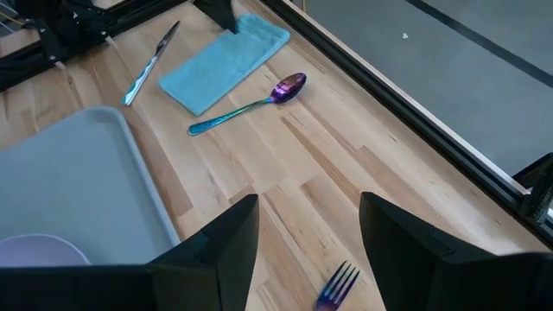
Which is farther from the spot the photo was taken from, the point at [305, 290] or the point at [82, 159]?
the point at [82, 159]
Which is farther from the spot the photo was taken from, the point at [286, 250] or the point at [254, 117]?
the point at [254, 117]
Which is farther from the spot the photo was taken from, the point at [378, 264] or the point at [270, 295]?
the point at [270, 295]
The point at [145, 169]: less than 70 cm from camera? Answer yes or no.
yes
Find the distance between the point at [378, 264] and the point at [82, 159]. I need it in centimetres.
50.2 cm
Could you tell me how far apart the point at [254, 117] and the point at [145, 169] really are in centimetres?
18.1 cm
